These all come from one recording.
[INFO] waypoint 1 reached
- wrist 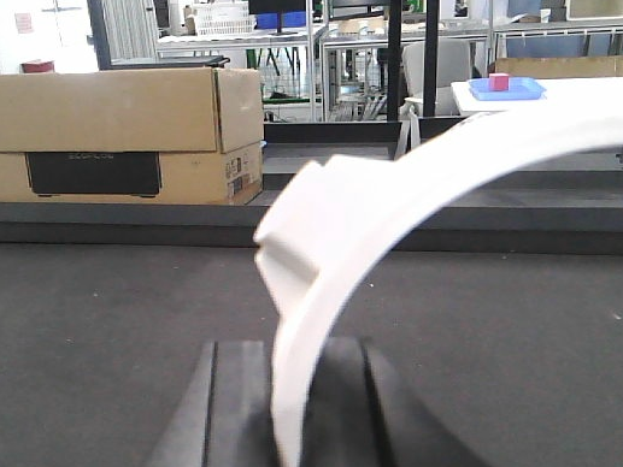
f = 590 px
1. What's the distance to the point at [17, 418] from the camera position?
~24.2 inches
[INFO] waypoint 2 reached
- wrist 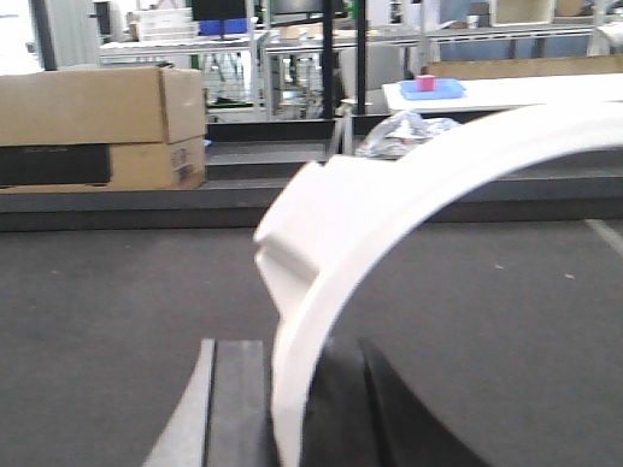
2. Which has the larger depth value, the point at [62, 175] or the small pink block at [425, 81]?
the small pink block at [425, 81]
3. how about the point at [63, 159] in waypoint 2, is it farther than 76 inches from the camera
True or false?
false
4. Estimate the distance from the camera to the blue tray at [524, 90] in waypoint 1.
~76.5 inches
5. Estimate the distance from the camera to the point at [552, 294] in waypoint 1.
~30.8 inches
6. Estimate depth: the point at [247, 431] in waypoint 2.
~3.4 inches
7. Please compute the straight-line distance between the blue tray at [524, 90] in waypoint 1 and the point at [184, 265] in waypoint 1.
~56.9 inches
